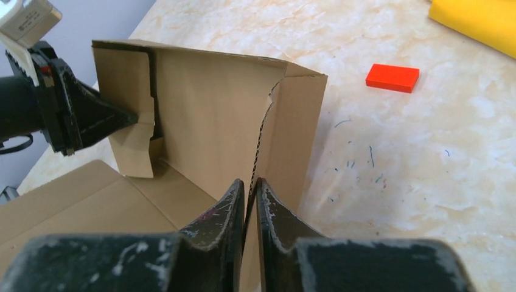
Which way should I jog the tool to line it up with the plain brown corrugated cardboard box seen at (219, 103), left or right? left
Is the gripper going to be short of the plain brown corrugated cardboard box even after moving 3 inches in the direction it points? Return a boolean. True
